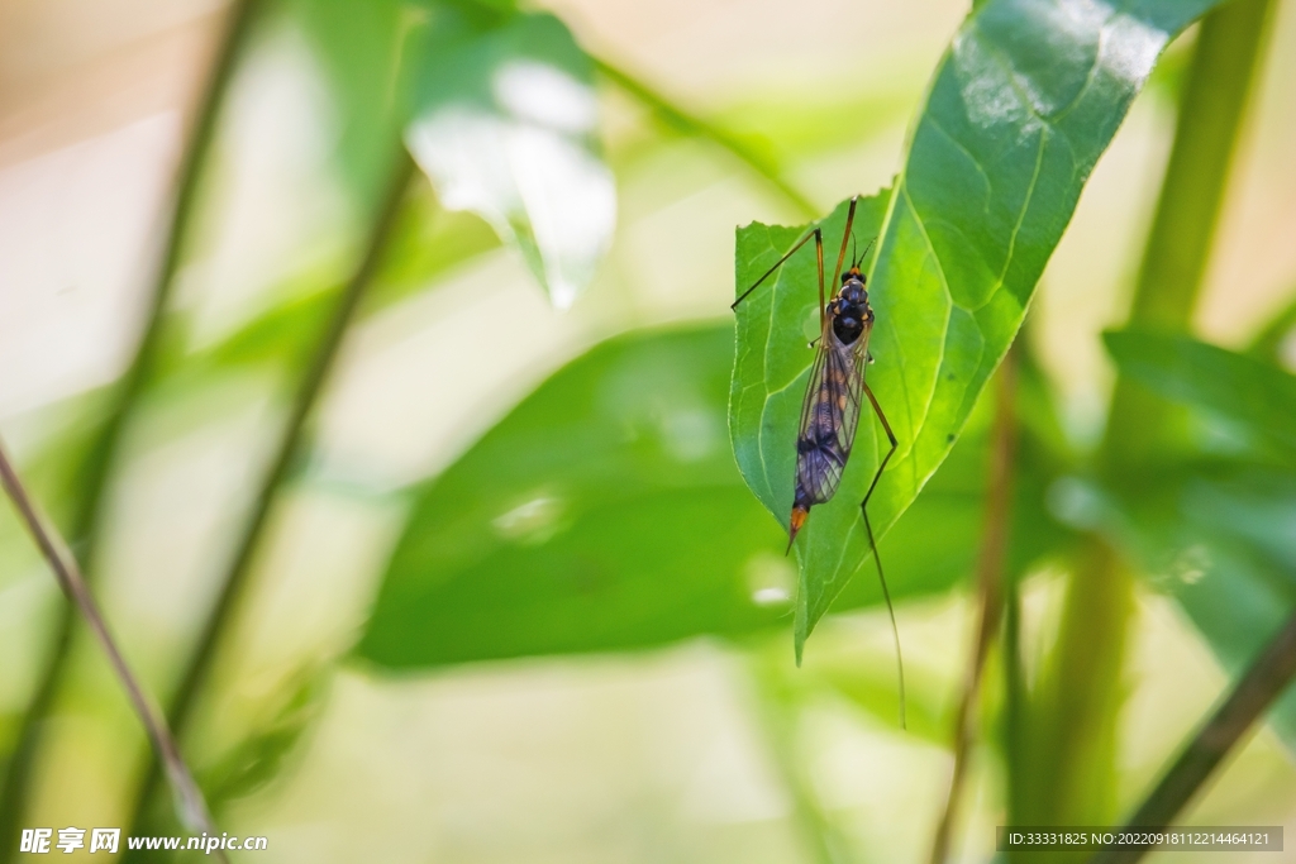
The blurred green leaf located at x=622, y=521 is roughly 1 inch across.
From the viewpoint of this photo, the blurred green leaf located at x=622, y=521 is 5 inches away.
